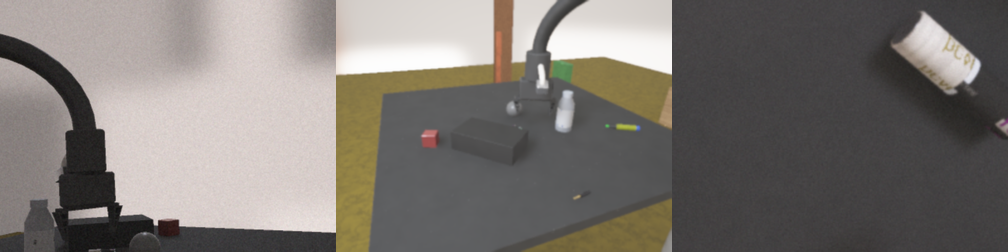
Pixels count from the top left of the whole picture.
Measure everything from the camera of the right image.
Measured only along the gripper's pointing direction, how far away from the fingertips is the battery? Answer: 0.032 m
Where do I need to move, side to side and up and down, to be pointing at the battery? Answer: right by 0.041 m, up by 0.034 m
